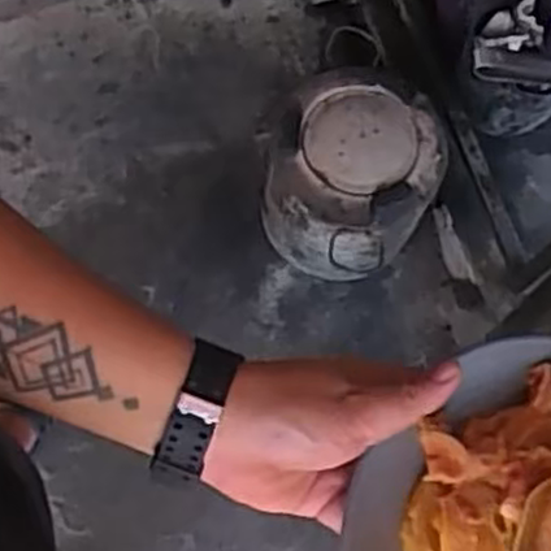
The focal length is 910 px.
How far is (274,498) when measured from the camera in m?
0.494

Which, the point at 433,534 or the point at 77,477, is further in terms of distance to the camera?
the point at 77,477

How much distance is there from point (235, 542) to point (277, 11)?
3.436 ft

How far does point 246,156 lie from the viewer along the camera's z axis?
181.4 cm

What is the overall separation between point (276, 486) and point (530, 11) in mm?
1310

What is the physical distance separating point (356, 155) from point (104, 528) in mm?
762

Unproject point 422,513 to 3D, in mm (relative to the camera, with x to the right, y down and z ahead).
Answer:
(77, 124, 490)

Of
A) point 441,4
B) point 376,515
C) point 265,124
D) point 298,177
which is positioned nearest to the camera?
point 376,515

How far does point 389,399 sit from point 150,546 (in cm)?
119.8

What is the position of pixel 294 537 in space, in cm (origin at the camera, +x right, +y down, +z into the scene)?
(3.1, 44.0, 157.5)

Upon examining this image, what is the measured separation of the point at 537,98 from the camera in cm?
154.0

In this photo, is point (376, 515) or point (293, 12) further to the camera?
point (293, 12)

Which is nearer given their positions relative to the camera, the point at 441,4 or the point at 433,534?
the point at 433,534

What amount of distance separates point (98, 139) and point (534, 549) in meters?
1.451

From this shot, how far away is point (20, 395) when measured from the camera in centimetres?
46.9

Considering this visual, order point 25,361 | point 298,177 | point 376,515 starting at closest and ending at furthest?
point 25,361 < point 376,515 < point 298,177

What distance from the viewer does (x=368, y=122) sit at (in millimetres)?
1496

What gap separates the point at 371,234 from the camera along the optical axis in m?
1.502

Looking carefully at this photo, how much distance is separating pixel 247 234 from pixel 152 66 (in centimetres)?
44.3

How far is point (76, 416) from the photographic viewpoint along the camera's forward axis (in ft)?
1.575

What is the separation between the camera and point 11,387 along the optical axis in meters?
0.467

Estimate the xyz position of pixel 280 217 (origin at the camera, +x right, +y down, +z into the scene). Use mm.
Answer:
(8, -101, 1591)

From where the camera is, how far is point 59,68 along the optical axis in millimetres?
1790
